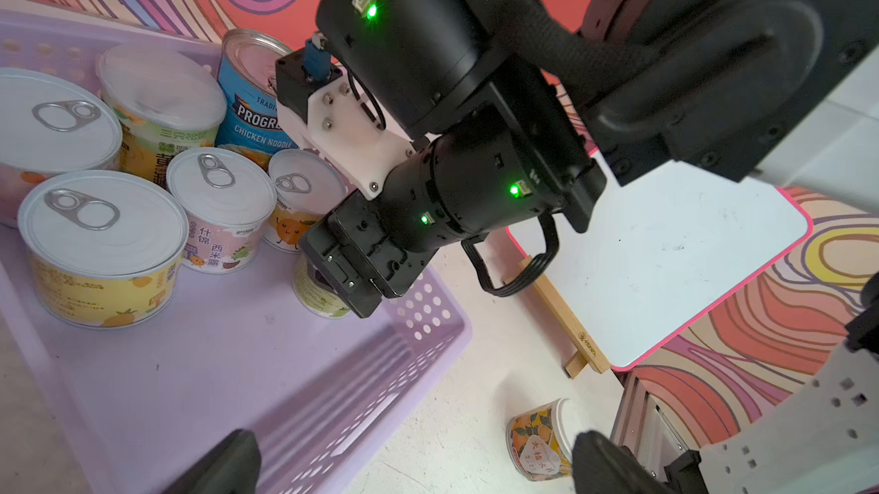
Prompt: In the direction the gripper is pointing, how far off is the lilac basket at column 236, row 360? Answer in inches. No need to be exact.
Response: That'd be 5 in.

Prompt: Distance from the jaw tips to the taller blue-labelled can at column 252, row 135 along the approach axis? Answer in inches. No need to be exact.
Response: The taller blue-labelled can at column 252, row 135 is 10 in ahead.

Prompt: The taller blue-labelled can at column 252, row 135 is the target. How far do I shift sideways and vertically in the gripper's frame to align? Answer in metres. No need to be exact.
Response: It's 0.14 m to the left and 0.05 m up.

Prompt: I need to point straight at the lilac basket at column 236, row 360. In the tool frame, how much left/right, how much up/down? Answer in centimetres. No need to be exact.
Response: In the gripper's frame, pointing the fingers straight at the lilac basket at column 236, row 360 calls for a shift of 14 cm to the left and 9 cm down.

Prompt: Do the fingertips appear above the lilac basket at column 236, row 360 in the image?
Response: No.

